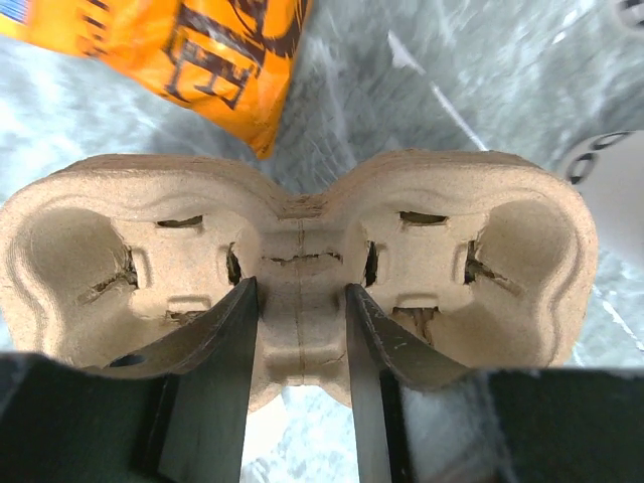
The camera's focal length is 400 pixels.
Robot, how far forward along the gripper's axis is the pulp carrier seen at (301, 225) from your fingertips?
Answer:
0.9 cm.
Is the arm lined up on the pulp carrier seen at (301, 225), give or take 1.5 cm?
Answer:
No.
